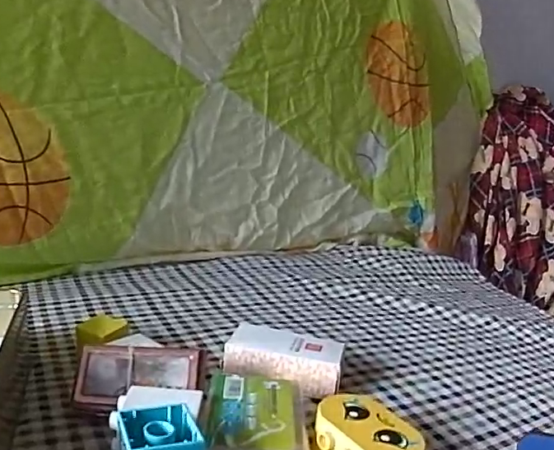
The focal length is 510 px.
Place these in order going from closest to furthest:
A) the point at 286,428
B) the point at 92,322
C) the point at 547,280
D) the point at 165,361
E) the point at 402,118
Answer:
the point at 286,428
the point at 165,361
the point at 92,322
the point at 402,118
the point at 547,280

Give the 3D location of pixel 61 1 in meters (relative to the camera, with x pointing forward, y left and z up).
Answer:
(0.434, 0.189, 0.235)

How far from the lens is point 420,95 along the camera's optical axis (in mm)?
727

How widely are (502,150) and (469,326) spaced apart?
1.650 ft

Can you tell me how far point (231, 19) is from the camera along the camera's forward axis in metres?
0.547

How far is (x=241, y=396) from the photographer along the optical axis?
25.1 cm

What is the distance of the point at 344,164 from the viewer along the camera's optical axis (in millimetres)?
671

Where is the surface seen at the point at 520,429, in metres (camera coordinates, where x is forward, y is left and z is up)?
(0.293, -0.172, -0.120)

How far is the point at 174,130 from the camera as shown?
1.726 feet

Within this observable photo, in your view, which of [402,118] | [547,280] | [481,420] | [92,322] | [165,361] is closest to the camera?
[165,361]

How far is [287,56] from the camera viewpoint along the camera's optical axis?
59.7 centimetres

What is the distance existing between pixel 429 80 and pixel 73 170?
1.784 ft

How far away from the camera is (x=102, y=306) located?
42.6 cm

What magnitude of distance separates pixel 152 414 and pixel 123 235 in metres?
0.338

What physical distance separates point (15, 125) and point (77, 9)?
13.5 centimetres

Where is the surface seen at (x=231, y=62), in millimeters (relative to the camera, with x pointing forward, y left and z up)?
(554, 42, 186)

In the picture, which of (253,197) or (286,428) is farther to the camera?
(253,197)

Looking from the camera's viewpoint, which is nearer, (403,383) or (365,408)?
(365,408)

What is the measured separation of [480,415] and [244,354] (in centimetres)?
16.8

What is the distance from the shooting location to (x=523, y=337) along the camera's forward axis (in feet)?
1.516

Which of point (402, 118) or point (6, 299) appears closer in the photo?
point (6, 299)

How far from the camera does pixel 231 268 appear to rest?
0.567m

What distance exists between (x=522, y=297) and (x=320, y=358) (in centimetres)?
65.7
